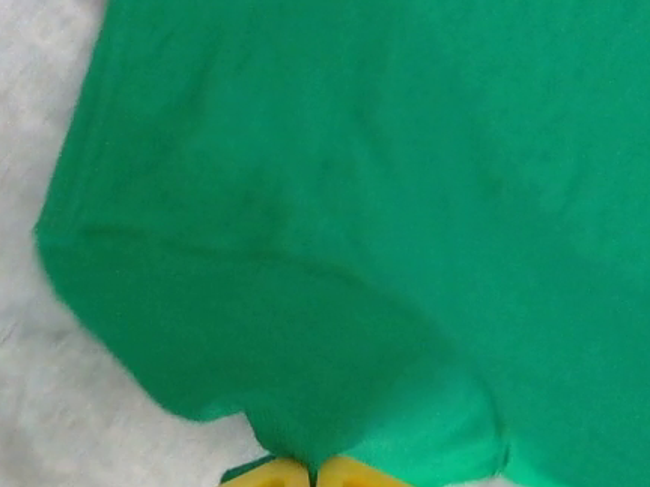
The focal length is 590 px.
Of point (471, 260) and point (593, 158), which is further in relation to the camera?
point (593, 158)

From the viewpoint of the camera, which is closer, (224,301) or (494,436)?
(224,301)

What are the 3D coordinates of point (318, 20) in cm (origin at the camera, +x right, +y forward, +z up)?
(-0.3, 27.7, 10.3)

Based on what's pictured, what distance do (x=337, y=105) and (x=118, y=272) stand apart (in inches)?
4.88

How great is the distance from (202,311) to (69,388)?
0.058 m

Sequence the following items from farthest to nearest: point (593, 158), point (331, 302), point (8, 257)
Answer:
point (593, 158) > point (331, 302) > point (8, 257)

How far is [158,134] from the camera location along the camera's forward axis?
240mm

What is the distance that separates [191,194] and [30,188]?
0.199 feet

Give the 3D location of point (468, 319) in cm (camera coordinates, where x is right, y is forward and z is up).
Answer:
(7.0, 29.0, -3.7)

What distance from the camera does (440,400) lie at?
0.274 metres

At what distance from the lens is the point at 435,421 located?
27.0 centimetres

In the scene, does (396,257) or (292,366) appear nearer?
(292,366)

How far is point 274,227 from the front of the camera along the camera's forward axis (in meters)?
0.251

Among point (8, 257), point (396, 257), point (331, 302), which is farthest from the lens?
point (396, 257)

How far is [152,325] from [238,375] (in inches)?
1.52

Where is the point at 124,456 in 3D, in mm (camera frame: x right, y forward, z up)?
(-78, 223, -83)

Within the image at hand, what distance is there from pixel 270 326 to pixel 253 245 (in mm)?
35

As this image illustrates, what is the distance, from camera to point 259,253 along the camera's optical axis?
24.6 cm

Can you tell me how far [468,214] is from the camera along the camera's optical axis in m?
0.300

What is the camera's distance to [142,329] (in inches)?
8.89

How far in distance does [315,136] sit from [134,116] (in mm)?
78

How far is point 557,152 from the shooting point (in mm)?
333

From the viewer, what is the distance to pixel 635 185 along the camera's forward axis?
0.357m
